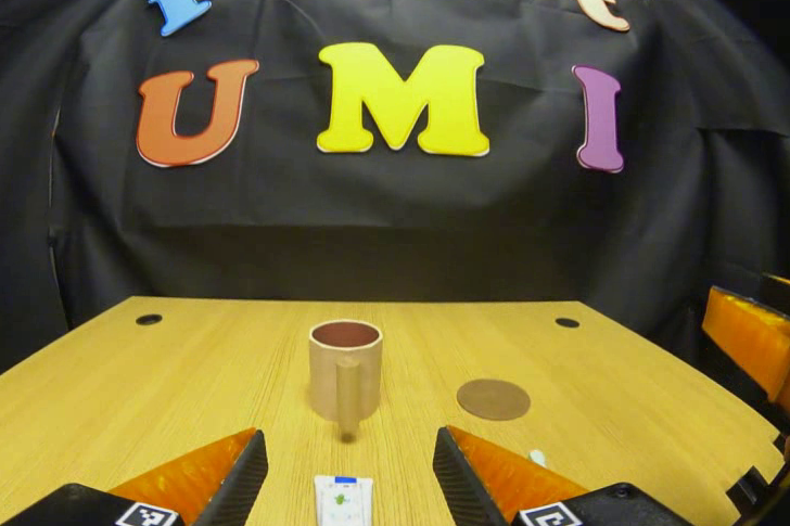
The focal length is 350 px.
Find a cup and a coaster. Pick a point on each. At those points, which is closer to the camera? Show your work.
Cup: pixel (345, 368), depth ≈ 28.7 cm
Coaster: pixel (492, 399), depth ≈ 35.4 cm
Compare the depths: 28.7 < 35.4
Closer to the camera: cup
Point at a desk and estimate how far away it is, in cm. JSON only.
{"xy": [154, 386], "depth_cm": 35.3}
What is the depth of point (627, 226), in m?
0.580
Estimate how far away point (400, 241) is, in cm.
65.2
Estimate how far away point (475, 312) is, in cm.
63.2
